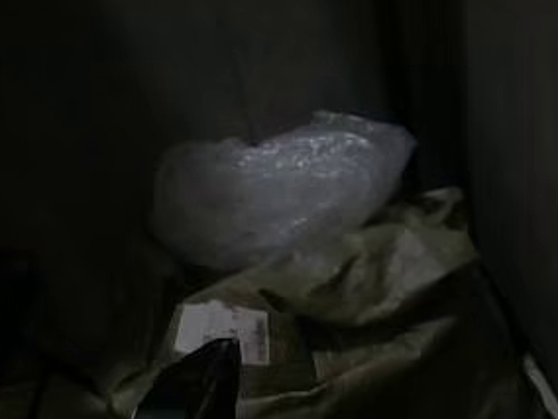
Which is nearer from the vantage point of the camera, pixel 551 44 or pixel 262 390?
pixel 551 44

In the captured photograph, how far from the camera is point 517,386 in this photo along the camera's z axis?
1063mm

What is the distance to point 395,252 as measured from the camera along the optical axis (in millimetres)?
1028

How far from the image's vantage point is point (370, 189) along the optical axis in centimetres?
111.0

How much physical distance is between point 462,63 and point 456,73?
4.6 centimetres

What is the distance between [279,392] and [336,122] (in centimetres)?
43.7

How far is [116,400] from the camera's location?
1.011 m

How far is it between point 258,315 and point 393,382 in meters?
0.191

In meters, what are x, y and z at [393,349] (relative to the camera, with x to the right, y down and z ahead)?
(0.145, 0.175, 0.983)

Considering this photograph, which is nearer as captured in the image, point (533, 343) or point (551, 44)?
point (551, 44)

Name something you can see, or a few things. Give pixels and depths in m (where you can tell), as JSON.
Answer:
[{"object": "clear plastic bag", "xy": [274, 183]}, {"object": "olive-green sack", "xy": [362, 364], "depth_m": 0.970}]

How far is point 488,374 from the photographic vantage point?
1.041 m

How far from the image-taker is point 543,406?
1082mm

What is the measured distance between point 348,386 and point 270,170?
355 mm

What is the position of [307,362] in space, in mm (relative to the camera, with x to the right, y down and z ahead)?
(36, 190, 977)

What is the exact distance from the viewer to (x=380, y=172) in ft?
3.661

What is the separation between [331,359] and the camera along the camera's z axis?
98.6 centimetres
